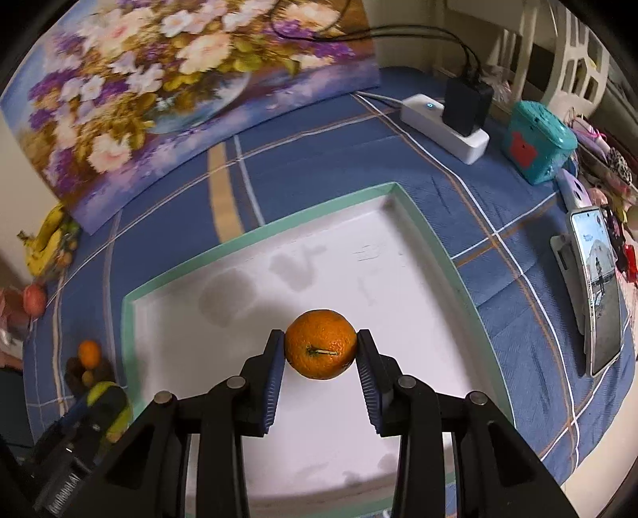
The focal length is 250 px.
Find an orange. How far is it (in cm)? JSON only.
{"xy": [319, 344], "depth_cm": 9.7}
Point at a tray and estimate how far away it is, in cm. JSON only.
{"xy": [362, 254], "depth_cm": 20.0}
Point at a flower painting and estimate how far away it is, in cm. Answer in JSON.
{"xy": [147, 108], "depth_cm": 21.9}
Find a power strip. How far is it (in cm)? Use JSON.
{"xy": [422, 112], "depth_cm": 23.0}
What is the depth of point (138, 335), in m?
0.197
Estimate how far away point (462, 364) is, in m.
0.152
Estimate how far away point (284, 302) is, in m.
0.196
